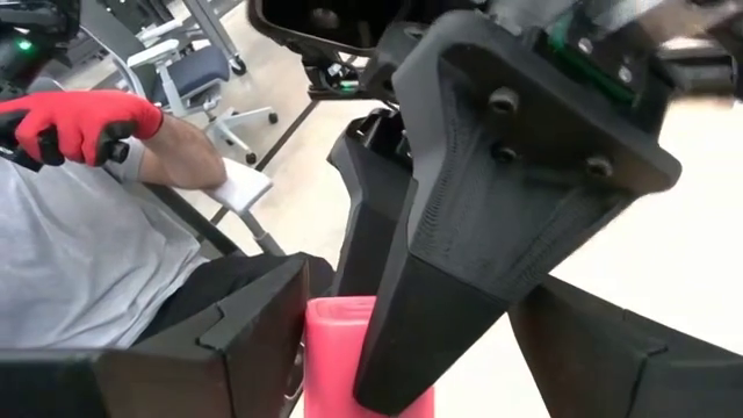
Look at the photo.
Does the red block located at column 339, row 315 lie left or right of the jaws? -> Left.
